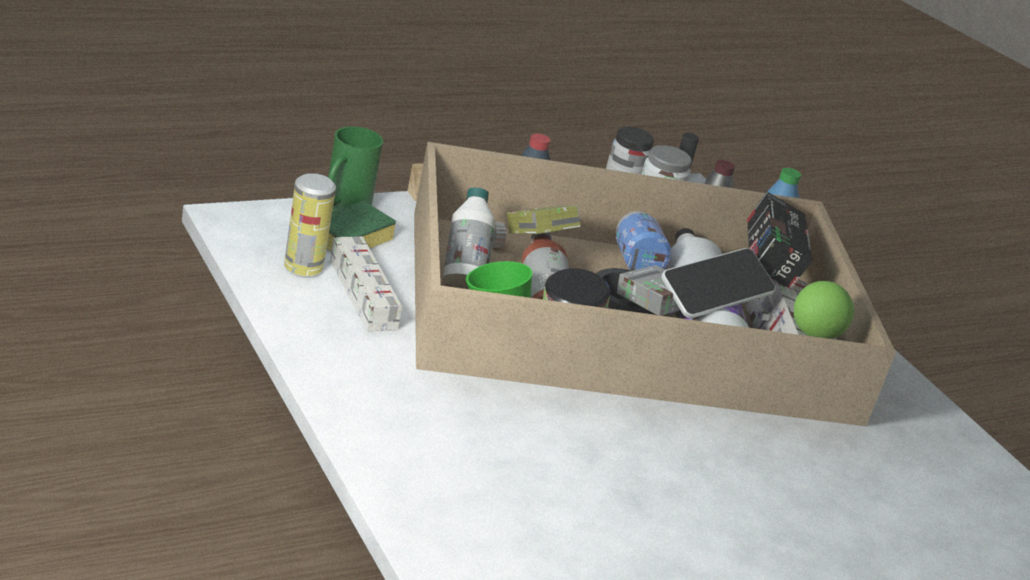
Tip to tip, the mug at (354,165) measures about 0.12 m.
From the image, the width of the jar at (642,241) is estimated at 0.06 m.
The straight-line distance between the can at (577,288) and the box at (543,220) is 0.16 m.
The distance from the camera to the jar at (642,241) is 2.05 m.
The distance of the jar at (642,241) from the mug at (354,165) is about 0.42 m.
